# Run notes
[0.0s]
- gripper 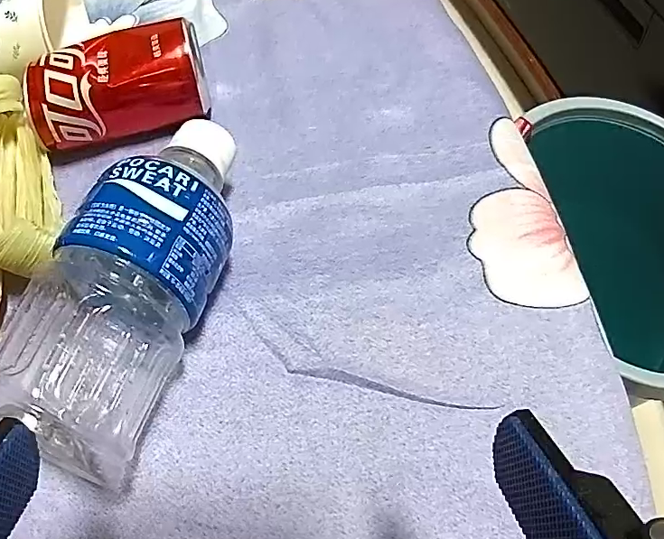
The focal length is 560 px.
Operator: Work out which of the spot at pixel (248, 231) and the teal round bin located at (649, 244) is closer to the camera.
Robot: The spot at pixel (248, 231)
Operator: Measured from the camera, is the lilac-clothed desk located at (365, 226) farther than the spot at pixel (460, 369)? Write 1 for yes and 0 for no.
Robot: 1
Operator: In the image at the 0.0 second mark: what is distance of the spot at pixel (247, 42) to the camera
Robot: Approximately 329 mm
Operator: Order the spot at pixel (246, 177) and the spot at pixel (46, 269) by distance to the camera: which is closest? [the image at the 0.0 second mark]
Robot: The spot at pixel (46, 269)
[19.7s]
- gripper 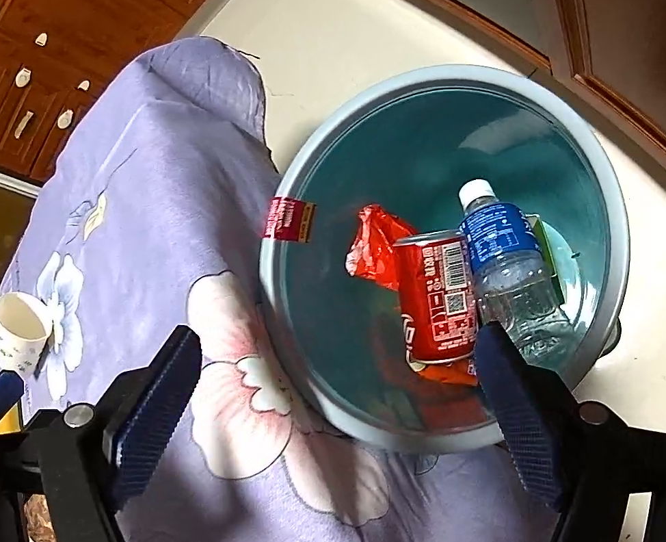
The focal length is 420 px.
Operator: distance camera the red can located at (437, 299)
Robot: Approximately 294 mm
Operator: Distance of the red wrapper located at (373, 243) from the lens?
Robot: Approximately 326 mm
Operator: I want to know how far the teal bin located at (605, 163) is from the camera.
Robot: Approximately 175 mm
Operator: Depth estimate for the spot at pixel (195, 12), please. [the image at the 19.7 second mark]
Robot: Approximately 1166 mm
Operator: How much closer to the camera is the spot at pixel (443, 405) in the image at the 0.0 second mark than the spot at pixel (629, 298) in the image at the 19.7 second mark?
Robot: 284 mm
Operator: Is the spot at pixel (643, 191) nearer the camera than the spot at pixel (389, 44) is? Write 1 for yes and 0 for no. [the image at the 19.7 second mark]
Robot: 1
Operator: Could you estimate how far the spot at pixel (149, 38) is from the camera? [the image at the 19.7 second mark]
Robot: Approximately 1153 mm
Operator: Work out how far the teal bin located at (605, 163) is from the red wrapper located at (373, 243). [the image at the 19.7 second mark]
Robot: Approximately 187 mm
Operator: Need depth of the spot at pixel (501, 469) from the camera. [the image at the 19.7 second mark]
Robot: Approximately 254 mm
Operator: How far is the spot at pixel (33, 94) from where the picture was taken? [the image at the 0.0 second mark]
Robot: Approximately 243 mm
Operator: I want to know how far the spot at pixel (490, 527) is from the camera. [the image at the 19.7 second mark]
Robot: Approximately 215 mm
